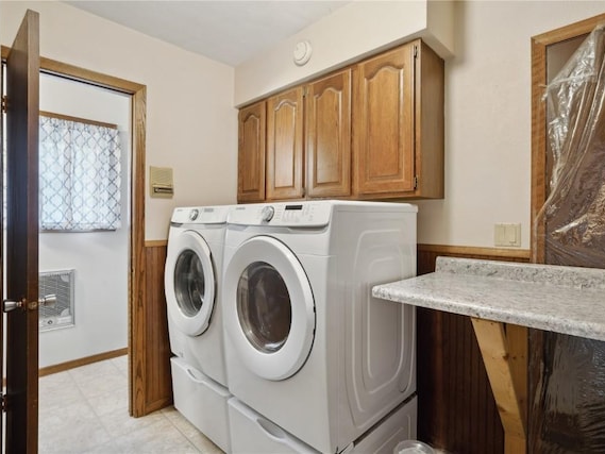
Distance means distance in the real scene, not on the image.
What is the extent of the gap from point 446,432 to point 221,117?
2.47m

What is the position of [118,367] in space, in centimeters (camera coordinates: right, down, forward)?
(-149, 114, 280)

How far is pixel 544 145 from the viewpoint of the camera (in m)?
1.42

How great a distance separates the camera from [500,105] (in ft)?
5.09

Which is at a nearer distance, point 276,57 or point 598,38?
point 598,38

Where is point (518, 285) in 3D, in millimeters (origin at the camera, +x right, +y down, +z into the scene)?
(884, 239, 1349)

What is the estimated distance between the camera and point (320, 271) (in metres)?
1.21

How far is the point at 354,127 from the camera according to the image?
1846mm

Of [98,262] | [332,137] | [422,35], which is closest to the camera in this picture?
[422,35]

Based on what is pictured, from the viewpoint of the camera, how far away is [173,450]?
180 centimetres

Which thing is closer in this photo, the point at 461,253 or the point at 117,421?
the point at 461,253

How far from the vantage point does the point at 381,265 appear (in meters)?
1.43

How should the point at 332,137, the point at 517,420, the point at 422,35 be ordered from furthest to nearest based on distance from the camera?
the point at 332,137 → the point at 422,35 → the point at 517,420

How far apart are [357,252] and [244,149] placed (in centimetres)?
161

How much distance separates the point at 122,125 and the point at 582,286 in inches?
130

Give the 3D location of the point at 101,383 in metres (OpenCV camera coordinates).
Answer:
(-1.48, 1.15, 2.53)

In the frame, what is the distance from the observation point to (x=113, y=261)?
2970 mm

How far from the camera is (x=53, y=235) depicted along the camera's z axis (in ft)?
8.74

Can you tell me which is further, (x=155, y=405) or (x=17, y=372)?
(x=155, y=405)

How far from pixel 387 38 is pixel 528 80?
2.20 ft

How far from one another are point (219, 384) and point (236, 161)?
161cm

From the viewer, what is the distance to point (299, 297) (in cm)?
126

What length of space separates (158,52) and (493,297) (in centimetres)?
239
